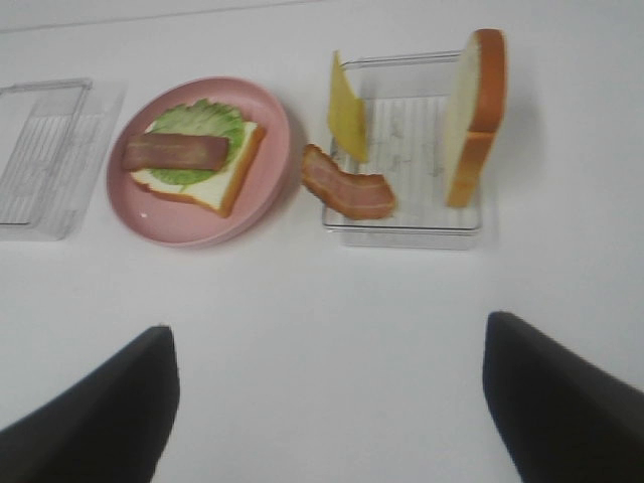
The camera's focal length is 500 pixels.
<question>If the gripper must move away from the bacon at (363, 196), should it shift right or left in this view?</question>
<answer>left</answer>
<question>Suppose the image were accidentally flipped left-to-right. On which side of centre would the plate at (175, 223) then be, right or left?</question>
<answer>right</answer>
